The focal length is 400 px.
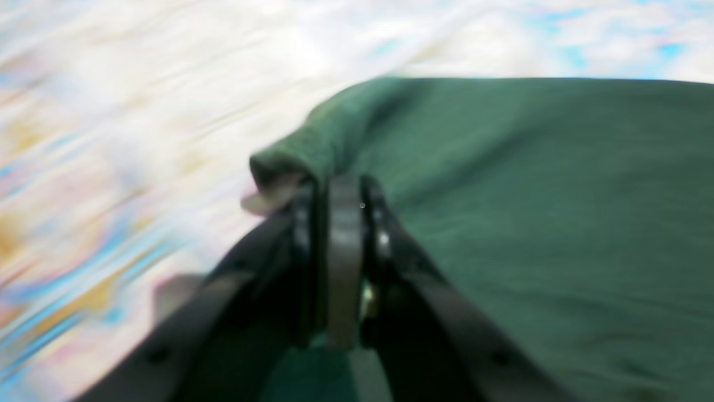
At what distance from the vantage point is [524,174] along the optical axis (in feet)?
0.570

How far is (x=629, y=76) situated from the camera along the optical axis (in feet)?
0.657

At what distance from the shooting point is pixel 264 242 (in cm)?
9.2

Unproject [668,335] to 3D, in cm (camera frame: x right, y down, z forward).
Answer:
(12.9, 5.6, 17.0)

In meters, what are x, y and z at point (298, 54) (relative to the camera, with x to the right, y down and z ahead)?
(-0.026, -0.063, 0.178)

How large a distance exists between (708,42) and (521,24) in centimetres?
10.3

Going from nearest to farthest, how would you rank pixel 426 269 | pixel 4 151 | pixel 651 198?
pixel 426 269 < pixel 4 151 < pixel 651 198

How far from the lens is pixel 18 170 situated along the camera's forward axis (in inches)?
5.84

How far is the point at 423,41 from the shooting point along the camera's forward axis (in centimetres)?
19.0

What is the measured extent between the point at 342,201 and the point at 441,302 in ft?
0.132

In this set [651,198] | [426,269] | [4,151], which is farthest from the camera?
[651,198]

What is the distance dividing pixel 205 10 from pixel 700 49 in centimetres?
24.3

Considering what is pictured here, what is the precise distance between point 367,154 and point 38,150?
128 millimetres

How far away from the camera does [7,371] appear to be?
0.134 meters

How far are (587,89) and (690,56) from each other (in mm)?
72

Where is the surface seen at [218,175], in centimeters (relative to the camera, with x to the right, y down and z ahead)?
(-5.7, -1.0, 16.2)

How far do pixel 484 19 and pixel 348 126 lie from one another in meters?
0.092

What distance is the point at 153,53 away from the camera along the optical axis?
16.8cm

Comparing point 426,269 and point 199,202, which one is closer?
point 426,269

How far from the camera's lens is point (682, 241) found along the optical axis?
179 mm

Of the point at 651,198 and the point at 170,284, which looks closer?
the point at 170,284

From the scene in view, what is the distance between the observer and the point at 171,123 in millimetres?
163

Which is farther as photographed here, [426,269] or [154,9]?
[154,9]
